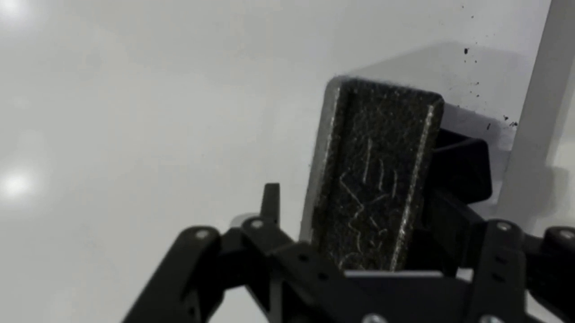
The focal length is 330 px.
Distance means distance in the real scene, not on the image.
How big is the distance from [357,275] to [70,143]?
0.510 feet

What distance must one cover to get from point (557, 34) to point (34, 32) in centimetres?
28.8

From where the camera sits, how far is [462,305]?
0.08 meters

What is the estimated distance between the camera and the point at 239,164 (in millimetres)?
176

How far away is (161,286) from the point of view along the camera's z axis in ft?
0.29

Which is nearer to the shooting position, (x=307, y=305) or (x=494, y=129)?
(x=307, y=305)

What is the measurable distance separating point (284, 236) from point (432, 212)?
0.08 m

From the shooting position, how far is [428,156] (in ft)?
0.50

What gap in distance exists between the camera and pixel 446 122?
0.18 meters

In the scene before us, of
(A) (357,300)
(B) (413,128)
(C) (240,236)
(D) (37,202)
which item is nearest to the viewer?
(A) (357,300)

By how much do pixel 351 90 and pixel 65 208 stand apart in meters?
0.16

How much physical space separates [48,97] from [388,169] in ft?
0.55

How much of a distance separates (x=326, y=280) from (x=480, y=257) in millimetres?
46

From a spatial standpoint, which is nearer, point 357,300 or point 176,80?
point 357,300

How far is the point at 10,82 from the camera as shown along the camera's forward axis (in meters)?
0.16

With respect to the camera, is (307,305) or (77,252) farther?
(77,252)

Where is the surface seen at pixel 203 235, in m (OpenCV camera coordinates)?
(-0.029, 0.024, 0.110)

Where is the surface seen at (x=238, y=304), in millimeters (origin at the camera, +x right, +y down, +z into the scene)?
(-30, 82, 192)

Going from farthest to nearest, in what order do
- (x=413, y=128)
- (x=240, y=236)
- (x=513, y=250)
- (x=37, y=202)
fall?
(x=37, y=202) > (x=413, y=128) > (x=240, y=236) > (x=513, y=250)

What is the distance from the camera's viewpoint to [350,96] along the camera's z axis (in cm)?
14.6

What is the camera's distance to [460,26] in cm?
16.9

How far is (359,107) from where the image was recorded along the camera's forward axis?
14.7 cm

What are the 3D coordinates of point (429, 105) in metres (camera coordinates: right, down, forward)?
(0.062, -0.026, 0.147)
